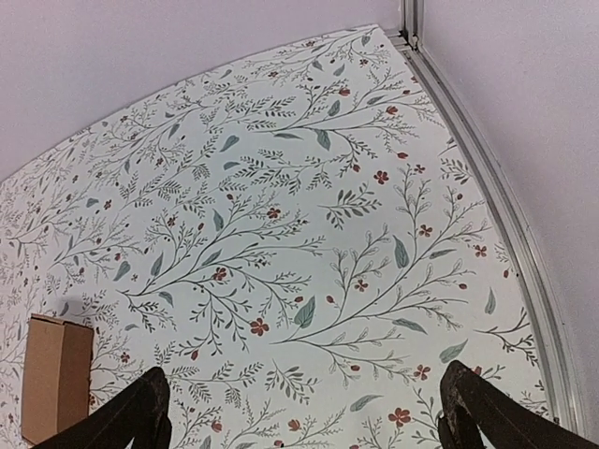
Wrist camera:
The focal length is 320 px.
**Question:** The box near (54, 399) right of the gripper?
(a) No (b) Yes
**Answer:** (a)

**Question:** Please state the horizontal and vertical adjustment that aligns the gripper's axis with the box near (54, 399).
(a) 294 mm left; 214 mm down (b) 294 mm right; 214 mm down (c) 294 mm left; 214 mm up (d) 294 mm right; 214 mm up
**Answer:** (a)

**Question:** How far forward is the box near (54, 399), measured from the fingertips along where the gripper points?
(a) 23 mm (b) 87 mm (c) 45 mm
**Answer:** (b)

